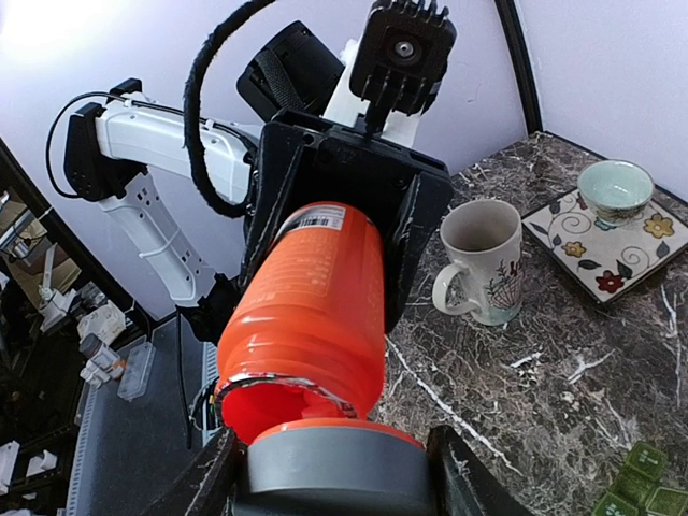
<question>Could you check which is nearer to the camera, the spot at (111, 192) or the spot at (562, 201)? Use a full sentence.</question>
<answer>Depth-wise, of the spot at (111, 192) and the spot at (562, 201), the nearer is the spot at (111, 192).</answer>
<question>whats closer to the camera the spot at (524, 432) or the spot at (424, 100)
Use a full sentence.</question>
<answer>The nearer to the camera, of the spot at (524, 432) and the spot at (424, 100), is the spot at (424, 100).</answer>
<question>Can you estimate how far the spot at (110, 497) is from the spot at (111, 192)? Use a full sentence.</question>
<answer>The estimated distance from the spot at (110, 497) to the spot at (111, 192) is 50.1 centimetres.</answer>
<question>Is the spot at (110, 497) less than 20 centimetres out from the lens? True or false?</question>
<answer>False.</answer>
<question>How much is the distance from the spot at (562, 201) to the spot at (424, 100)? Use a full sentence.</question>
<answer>Between the spot at (562, 201) and the spot at (424, 100), the distance is 48.3 centimetres.</answer>
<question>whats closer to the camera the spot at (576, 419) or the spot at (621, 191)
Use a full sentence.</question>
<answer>From the camera's viewpoint, the closer of the spot at (576, 419) and the spot at (621, 191) is the spot at (576, 419).</answer>
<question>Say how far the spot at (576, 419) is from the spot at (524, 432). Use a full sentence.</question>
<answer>In the real scene, the spot at (576, 419) and the spot at (524, 432) are separated by 5.9 centimetres, point to point.</answer>
